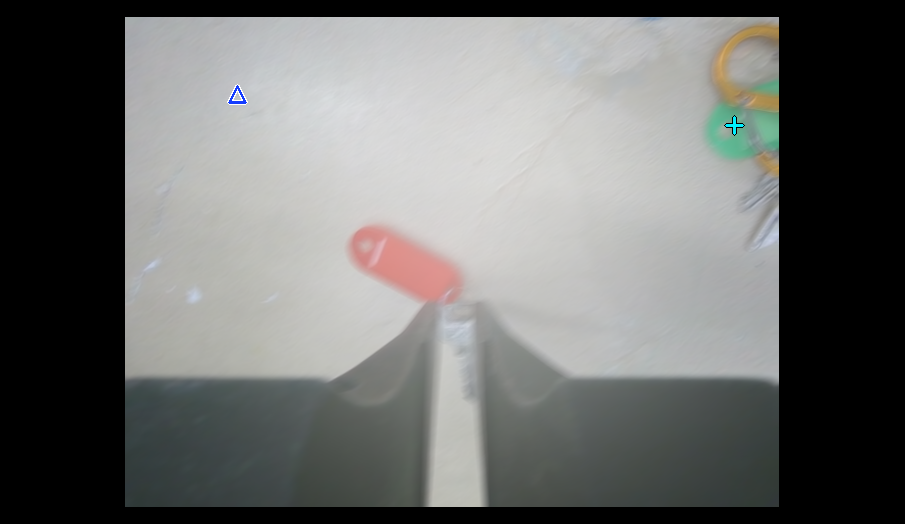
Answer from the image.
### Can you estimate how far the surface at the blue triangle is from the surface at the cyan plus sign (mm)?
179

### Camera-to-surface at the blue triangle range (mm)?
149

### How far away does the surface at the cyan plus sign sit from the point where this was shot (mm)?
136

